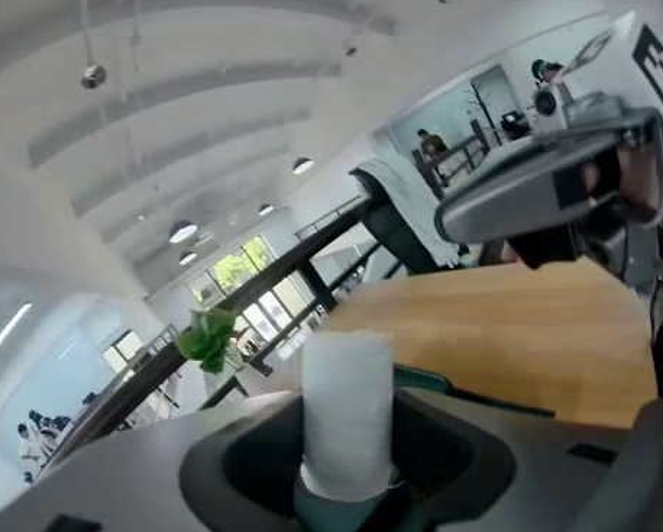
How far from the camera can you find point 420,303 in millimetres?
517

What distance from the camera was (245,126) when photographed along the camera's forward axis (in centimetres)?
396.3

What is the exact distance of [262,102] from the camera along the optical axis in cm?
353.6

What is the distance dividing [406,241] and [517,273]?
41.4cm

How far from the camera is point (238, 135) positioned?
160.86 inches

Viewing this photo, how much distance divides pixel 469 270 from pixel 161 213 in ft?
19.054

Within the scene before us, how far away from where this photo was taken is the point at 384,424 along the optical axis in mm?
75

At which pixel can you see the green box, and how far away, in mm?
(423, 379), 249 mm

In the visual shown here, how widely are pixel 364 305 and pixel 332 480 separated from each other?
0.632m

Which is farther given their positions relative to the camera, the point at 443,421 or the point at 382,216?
the point at 382,216

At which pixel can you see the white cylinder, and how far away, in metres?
[346, 408], 0.077 metres

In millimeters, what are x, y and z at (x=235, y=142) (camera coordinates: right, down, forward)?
(-2014, -2584, 4108)

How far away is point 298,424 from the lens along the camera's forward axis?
0.262ft

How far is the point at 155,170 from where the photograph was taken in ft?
10.118

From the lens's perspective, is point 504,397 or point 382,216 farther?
point 382,216

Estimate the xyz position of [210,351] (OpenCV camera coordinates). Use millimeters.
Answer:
(-219, 151, 352)

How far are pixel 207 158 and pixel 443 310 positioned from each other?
501.9 centimetres

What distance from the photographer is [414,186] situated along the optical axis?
783mm

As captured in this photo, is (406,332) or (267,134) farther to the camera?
(267,134)
